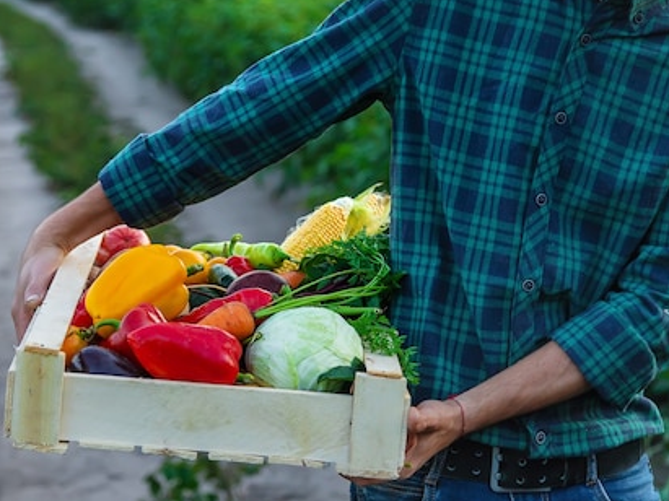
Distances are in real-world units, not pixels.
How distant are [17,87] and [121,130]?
4.23m

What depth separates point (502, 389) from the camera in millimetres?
2126

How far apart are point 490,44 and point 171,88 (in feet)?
47.3

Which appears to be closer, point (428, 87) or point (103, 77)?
point (428, 87)

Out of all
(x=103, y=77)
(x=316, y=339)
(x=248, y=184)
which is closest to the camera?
(x=316, y=339)

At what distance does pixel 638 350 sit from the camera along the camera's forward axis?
217 centimetres

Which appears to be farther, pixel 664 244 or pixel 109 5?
pixel 109 5

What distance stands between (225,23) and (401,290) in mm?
9969

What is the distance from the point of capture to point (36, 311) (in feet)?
7.25

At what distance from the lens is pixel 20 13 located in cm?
2820

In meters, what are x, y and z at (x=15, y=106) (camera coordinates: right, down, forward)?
(-3.37, -1.52, 16.00)

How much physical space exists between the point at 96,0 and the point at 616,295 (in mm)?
22885

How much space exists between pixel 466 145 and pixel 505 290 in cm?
22

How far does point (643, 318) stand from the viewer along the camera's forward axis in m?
2.16

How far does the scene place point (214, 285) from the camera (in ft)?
7.99

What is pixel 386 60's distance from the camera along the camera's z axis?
2.26 meters

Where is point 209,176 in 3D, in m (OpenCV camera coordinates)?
(-0.19, -0.11, 2.29)

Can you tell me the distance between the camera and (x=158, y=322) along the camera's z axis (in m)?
2.10

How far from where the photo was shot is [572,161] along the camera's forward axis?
2200 millimetres

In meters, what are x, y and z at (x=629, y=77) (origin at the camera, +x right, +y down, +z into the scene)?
(0.42, -0.25, 2.20)

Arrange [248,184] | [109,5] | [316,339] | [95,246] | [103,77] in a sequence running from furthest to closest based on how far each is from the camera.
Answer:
[109,5] → [103,77] → [248,184] → [95,246] → [316,339]

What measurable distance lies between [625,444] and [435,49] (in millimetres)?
663

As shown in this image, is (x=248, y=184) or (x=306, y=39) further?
(x=248, y=184)
